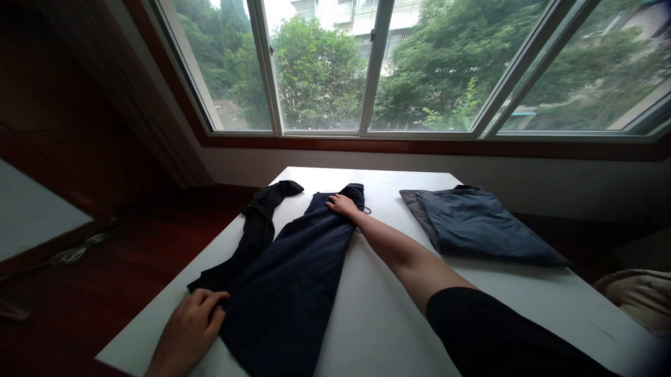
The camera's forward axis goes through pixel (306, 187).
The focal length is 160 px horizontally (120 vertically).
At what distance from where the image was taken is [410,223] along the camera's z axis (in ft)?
1.837

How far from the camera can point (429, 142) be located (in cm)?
124.2

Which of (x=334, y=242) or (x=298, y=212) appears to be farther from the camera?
(x=298, y=212)

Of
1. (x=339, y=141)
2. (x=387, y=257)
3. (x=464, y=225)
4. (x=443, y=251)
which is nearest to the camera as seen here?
(x=387, y=257)

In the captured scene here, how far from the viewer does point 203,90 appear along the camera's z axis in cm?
145.8

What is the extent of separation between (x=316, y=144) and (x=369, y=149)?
497mm

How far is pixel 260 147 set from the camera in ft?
5.500

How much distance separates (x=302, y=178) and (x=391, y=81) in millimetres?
9577

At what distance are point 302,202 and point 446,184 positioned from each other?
695 millimetres

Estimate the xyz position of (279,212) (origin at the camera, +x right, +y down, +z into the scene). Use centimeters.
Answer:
(-10.2, 12.9, 62.5)

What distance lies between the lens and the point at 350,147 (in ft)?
4.917

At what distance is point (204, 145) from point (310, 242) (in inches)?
72.39

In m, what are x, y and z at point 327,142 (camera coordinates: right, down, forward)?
(0.192, -0.547, 1.482)

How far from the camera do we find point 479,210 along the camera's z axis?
0.528 metres

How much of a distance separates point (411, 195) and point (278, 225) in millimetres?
528

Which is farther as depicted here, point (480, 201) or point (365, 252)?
point (480, 201)

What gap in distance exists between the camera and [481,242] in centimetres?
42.3

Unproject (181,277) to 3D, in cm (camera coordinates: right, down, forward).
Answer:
(-30.6, 29.5, 40.2)

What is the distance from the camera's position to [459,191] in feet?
1.971

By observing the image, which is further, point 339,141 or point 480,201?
point 339,141

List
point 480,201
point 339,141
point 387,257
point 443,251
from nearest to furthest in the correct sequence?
point 387,257 → point 443,251 → point 480,201 → point 339,141

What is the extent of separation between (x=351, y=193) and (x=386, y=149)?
107.0 cm

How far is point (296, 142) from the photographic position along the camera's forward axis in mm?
1559
